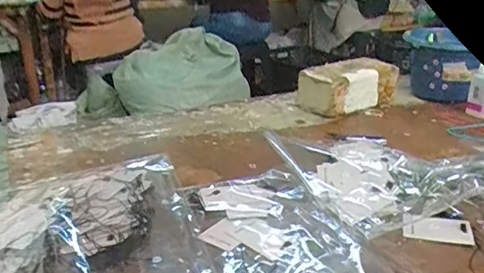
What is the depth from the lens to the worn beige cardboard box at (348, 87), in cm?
99.7
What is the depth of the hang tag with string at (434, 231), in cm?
59.3
